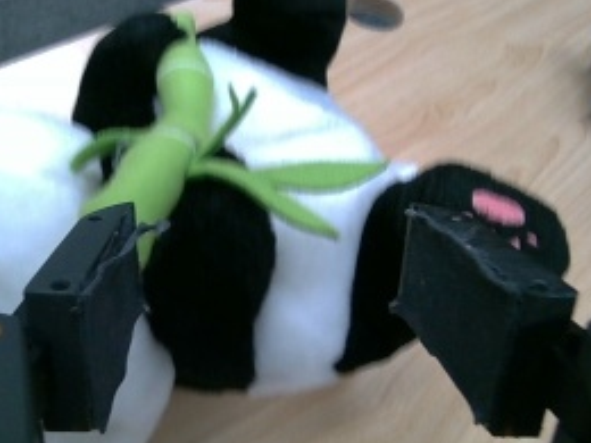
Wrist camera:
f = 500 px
is the panda at (276, 130) further away than 7 cm from cam
Answer:
yes
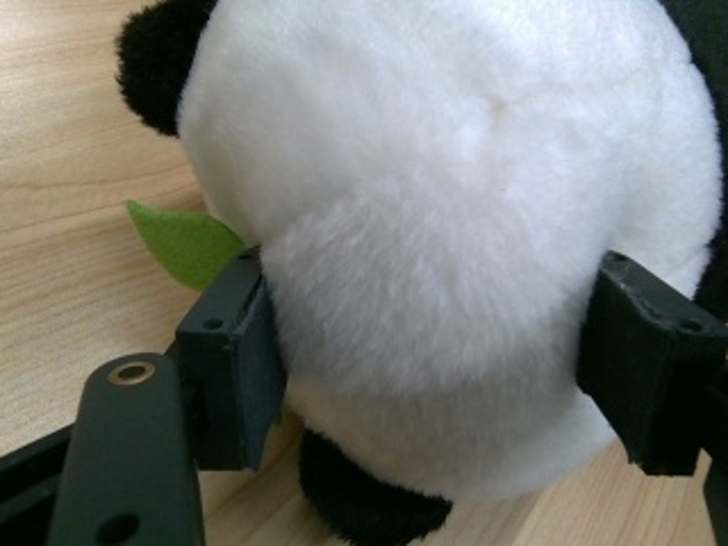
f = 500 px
is the spot at (46, 169) further away than 28 cm from cam
Answer:
no
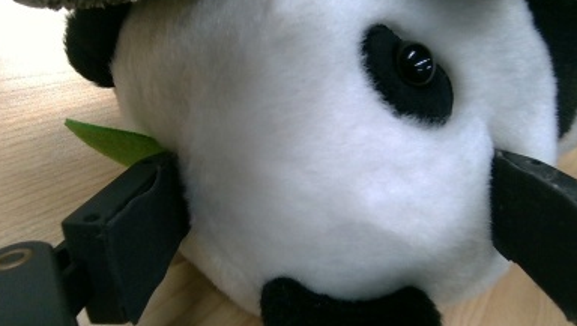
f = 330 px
is the green leaf at (111, 140) further away than 17 cm from cam
Answer:
no
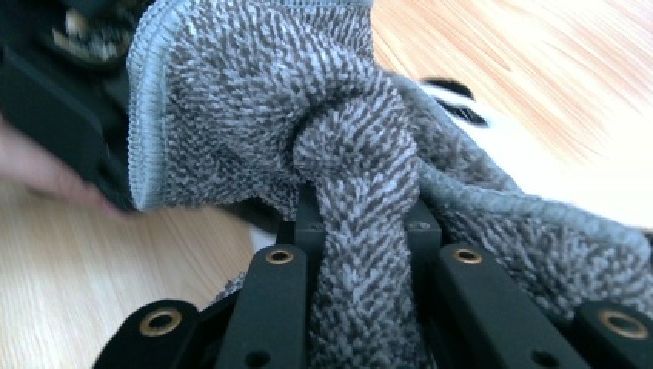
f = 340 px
is the grey knitted cloth at (347, 139) further away than 10 cm from cam
Answer:
no
